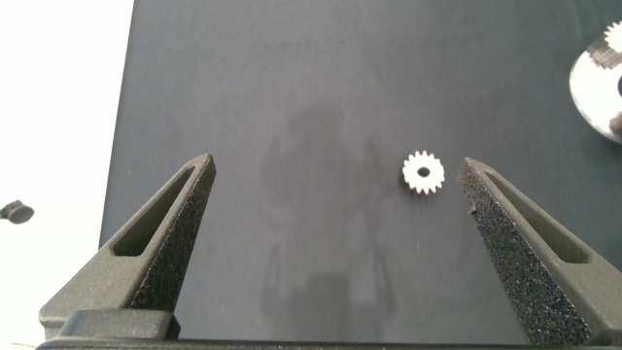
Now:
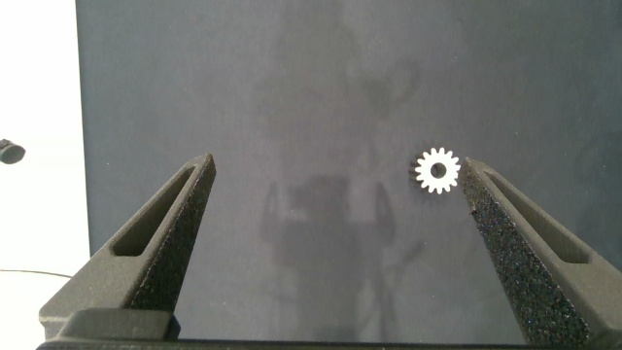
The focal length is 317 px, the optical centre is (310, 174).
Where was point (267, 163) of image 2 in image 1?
[272, 172]
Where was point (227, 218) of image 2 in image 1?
[232, 221]
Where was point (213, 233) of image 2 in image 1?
[218, 235]
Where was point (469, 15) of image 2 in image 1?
[439, 56]
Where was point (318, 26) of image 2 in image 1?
[317, 65]
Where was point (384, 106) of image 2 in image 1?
[373, 125]
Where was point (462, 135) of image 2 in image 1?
[442, 148]
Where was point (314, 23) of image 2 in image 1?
[314, 63]
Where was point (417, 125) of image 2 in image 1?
[403, 140]
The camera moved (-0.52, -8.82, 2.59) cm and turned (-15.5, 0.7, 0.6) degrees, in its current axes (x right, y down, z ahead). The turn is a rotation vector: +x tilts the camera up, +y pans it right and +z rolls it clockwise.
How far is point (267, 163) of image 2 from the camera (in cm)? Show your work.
Same point in image 1: (272, 172)
Lens distortion: small
With the camera's turn undone = (272, 172) rotated by (15.5, -0.7, -0.6) degrees = (266, 84)
Parallax in y = 84 - 163 = -79 px
Pixels from centre = 84 - 174 = -90 px
Depth = (focal length * move down - pixels from centre * move ahead) / parallax = (317 * (-8.82) - (-90) * 2.59) / (-79) = (-2795.94 - (-233.1)) / (-79) = -2562.84 / (-79) = 32.4 cm
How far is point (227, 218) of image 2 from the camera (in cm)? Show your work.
Same point in image 1: (232, 221)
Lens distortion: small
With the camera's turn undone = (232, 221) rotated by (15.5, -0.7, -0.6) degrees = (228, 136)
Parallax in y = 136 - 218 = -82 px
Pixels from centre = 136 - 174 = -38 px
Depth = (focal length * move down - pixels from centre * move ahead) / parallax = (317 * (-8.82) - (-38) * 2.59) / (-82) = (-2795.94 - (-98.42)) / (-82) = -2697.52 / (-82) = 32.9 cm
